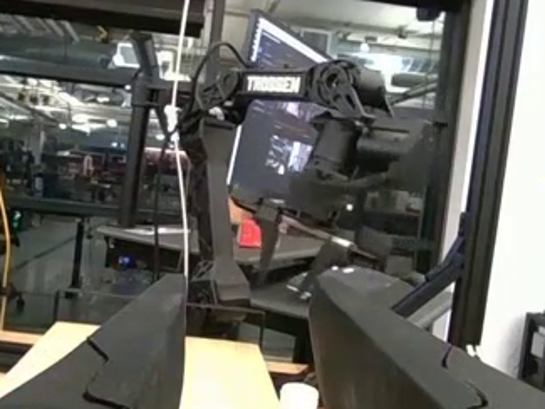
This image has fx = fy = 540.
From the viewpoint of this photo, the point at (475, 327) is 30.8 inches away.
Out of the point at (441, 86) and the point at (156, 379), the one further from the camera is the point at (441, 86).
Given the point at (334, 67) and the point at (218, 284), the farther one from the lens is the point at (218, 284).
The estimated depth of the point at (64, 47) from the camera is 121.1 inches.
